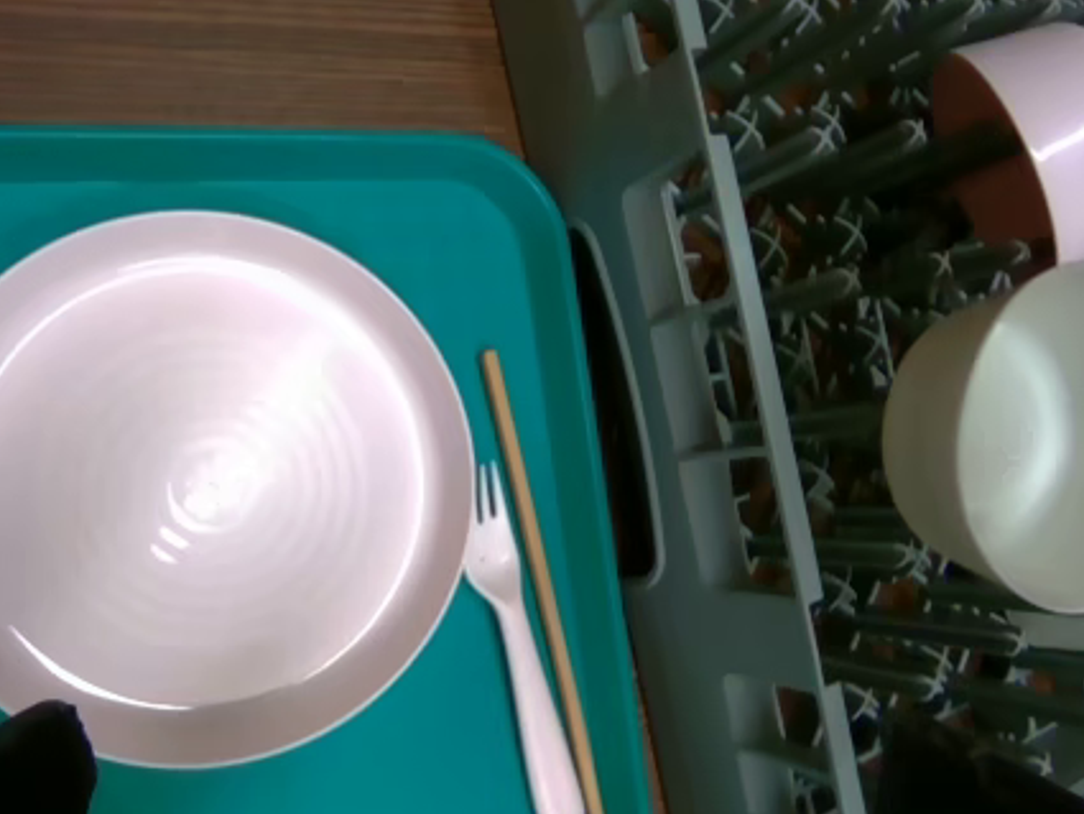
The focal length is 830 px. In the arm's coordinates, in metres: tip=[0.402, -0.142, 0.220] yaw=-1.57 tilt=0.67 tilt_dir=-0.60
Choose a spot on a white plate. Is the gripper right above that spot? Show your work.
White plate: at (187, 450)
Spot straight below the gripper: (231, 590)
Error right in the picture ≈ -0.016 m
Error up in the picture ≈ 0.049 m
Picture right, in the arm's axes = (cos(yaw), sin(yaw)) = (cos(-1.57), sin(-1.57)) = (0.001, -1.000)
Picture up, in the arm's axes = (-sin(yaw), cos(yaw)) = (1.000, 0.001)
Move = error right × picture right + error up × picture up = -0.016 × (0.001, -1.000) + 0.049 × (1.000, 0.001) = (0.049, 0.016) m
Goal = tip + move = (0.402, -0.142) + (0.049, 0.016) = (0.451, -0.126) m
Distance to move = √(0.049² + 0.016²) = 0.052 m
Lined up (within 0.02 m)? 0.052 ≥ 0.02, so no
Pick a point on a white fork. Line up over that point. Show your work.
White fork: at (493, 549)
Spot straight below the gripper: (231, 590)
Error right in the picture ≈ 0.100 m
Error up in the picture ≈ 0.015 m
Picture right, in the arm's axes = (cos(yaw), sin(yaw)) = (cos(-1.57), sin(-1.57)) = (0.001, -1.000)
Picture up, in the arm's axes = (-sin(yaw), cos(yaw)) = (1.000, 0.001)
Move = error right × picture right + error up × picture up = 0.100 × (0.001, -1.000) + 0.015 × (1.000, 0.001) = (0.015, -0.100) m
Goal = tip + move = (0.402, -0.142) + (0.015, -0.100) = (0.417, -0.242) m
Distance to move = √(0.015² + (-0.100)²) = 0.101 m
Already lined up (within 0.02 m)? 0.101 ≥ 0.02, so no
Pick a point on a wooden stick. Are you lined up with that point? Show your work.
Wooden stick: at (488, 361)
Spot straight below the gripper: (231, 590)
Error right in the picture ≈ 0.097 m
Error up in the picture ≈ 0.091 m
Picture right, in the arm's axes = (cos(yaw), sin(yaw)) = (cos(-1.57), sin(-1.57)) = (0.001, -1.000)
Picture up, in the arm's axes = (-sin(yaw), cos(yaw)) = (1.000, 0.001)
Move = error right × picture right + error up × picture up = 0.097 × (0.001, -1.000) + 0.091 × (1.000, 0.001) = (0.091, -0.097) m
Goal = tip + move = (0.402, -0.142) + (0.091, -0.097) = (0.493, -0.239) m
Distance to move = √(0.091² + (-0.097)²) = 0.133 m
Lined up (within 0.02 m)? 0.133 ≥ 0.02, so no
